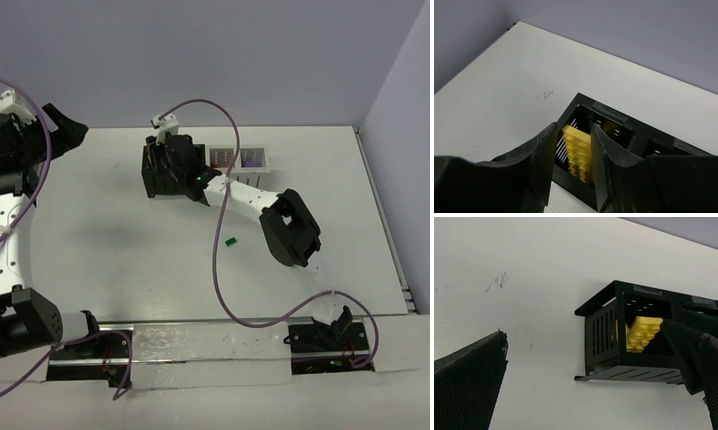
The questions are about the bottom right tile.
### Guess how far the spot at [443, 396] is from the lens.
0.10 metres

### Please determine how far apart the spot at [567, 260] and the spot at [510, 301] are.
0.12 metres

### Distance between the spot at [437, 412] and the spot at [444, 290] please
0.39 metres

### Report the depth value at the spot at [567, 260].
0.54 metres

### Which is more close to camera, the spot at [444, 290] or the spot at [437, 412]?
the spot at [437, 412]

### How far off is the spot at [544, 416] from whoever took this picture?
0.46 metres

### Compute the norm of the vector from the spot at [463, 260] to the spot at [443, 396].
0.41 metres

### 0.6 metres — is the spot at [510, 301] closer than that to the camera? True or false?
true

